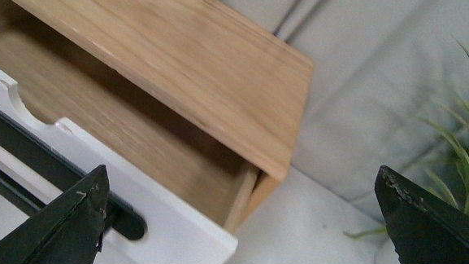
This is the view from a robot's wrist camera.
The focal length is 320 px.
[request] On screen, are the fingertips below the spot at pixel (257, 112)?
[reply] Yes.
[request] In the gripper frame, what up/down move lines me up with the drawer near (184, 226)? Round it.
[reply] It's 4 inches down.
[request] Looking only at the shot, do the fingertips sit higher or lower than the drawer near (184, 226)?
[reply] In the shot, the fingertips appear higher than the drawer near (184, 226).
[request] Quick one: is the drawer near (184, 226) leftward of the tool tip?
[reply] yes
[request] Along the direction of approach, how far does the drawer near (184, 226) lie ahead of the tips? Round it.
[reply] About 2 inches, forward only.
